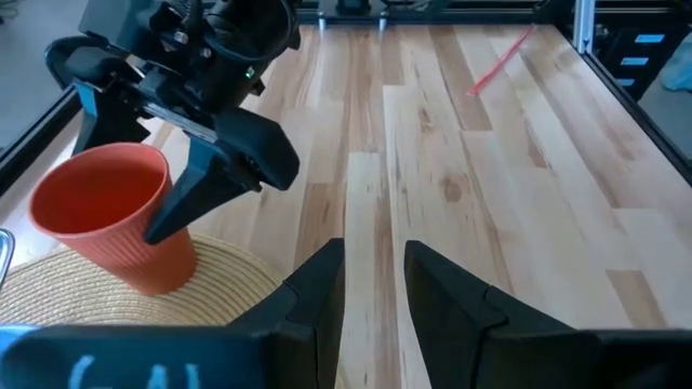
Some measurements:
distance, fingertips to the orange cup at pixel (97, 198) (cm)	24.4
